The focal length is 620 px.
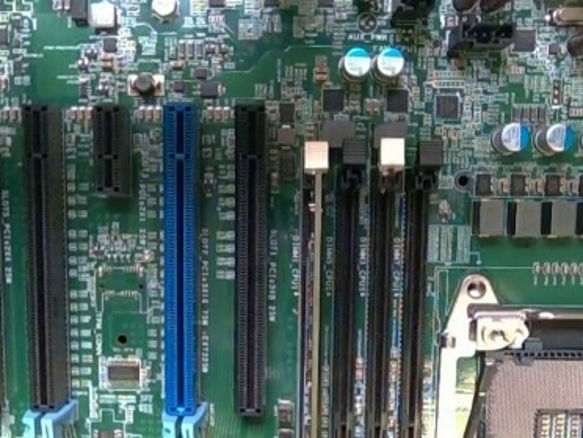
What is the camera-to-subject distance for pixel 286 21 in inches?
7.36

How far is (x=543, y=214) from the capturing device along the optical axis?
0.184 m

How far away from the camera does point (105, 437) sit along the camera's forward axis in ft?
0.616

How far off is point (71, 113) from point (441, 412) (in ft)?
0.477

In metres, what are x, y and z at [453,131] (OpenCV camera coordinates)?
(0.048, -0.026, 0.189)

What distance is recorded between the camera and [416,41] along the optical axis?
0.616ft

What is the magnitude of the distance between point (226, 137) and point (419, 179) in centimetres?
5.8

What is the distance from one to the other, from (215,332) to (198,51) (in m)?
0.085

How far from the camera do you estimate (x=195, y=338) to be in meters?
0.184

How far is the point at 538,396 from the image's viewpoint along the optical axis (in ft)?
0.621

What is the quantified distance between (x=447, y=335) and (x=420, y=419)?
2.8 cm

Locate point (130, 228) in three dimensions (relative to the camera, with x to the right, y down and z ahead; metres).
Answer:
(-0.049, 0.003, 0.187)

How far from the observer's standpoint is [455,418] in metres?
0.189

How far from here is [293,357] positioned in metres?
0.189
